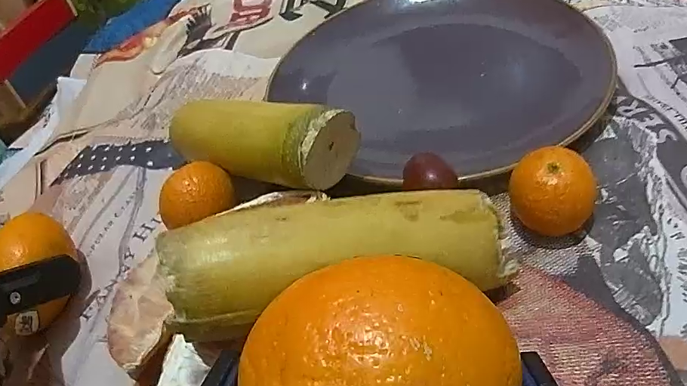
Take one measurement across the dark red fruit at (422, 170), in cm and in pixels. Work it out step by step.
Physical size ≈ 1.9 cm
Edges: (403, 171), (454, 169)
Size in the image = √((454 − 403)² + (171 − 169)²) = 51 px
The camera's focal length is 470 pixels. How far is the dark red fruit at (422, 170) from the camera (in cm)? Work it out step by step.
Distance from the camera = focal length × physical size / size in the image = 470 × 1.9 / 51 = 17.5 cm
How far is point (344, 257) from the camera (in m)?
0.129
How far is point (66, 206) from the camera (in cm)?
24.4
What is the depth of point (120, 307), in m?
0.163
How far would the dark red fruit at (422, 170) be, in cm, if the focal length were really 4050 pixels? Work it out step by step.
Distance from the camera = focal length × physical size / size in the image = 4050 × 1.9 / 51 = 150.9 cm
